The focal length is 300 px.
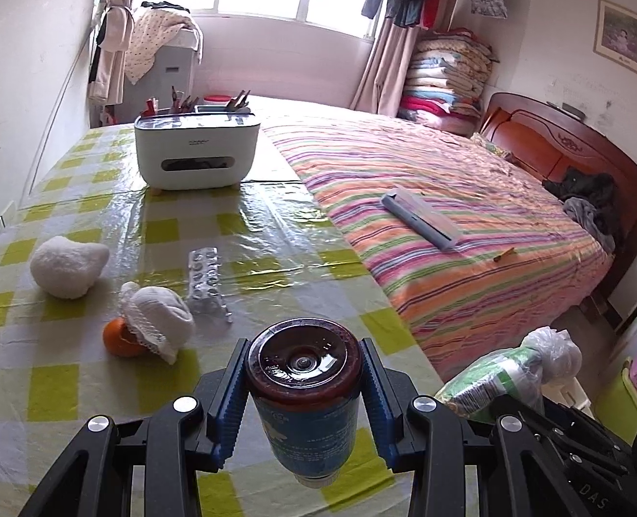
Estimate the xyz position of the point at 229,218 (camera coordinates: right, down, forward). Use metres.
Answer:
(-0.125, -0.057, 0.409)

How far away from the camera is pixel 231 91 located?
87.57 inches

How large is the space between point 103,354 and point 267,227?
27.1 cm

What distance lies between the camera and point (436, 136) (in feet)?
5.036

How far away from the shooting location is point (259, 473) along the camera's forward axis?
0.544ft

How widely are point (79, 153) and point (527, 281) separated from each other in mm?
1078

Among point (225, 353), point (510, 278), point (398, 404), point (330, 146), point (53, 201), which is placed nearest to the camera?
point (398, 404)

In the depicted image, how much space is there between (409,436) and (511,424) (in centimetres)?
3.1

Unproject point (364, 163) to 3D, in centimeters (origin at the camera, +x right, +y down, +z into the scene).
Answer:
(11.6, -24.0, 72.2)

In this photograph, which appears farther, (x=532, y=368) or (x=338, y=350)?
(x=532, y=368)

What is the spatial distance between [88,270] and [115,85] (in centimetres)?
155.3

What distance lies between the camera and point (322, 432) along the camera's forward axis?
95 millimetres

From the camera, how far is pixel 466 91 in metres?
2.147

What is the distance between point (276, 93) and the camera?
7.864 ft

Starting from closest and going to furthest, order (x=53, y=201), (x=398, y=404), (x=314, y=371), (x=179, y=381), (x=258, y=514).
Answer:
(x=398, y=404)
(x=314, y=371)
(x=258, y=514)
(x=179, y=381)
(x=53, y=201)

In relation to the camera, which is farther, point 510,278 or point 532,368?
point 510,278

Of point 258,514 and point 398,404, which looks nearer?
point 398,404

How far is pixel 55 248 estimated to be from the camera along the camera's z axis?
22.0 centimetres

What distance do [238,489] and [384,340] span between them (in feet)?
0.650

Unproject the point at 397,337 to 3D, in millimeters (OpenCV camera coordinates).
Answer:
(83, 81, 298)

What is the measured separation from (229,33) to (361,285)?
8.446 feet

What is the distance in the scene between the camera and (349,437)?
4.37 inches

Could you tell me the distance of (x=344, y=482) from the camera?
17.1cm
